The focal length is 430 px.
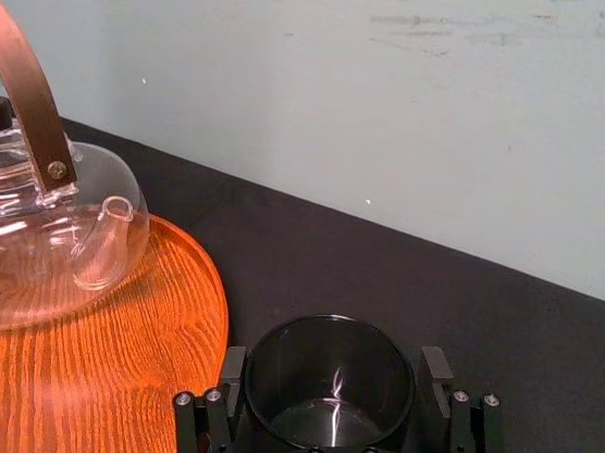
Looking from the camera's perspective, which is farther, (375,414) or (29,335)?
(29,335)

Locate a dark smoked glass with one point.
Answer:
(330, 382)

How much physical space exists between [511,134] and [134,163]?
384 millimetres

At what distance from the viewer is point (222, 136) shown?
17.77 inches

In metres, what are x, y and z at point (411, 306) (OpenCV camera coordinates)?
(0.071, 0.052, 0.275)

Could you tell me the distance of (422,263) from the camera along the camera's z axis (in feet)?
1.03

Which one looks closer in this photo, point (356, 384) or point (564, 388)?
point (356, 384)

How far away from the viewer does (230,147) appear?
45.2cm

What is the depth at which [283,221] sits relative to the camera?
1.218 ft

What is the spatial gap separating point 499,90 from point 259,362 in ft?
0.75

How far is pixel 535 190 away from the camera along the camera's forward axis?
28.6 centimetres

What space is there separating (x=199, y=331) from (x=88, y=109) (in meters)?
0.46

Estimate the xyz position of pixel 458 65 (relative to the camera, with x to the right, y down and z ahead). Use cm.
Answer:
(10.5, -10.8, 28.3)

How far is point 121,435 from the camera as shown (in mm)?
199

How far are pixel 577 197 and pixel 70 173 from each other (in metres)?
0.31

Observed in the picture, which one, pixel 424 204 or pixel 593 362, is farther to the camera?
pixel 424 204

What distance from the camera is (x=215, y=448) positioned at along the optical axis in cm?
14.0

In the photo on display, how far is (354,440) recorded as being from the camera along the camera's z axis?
0.18 metres
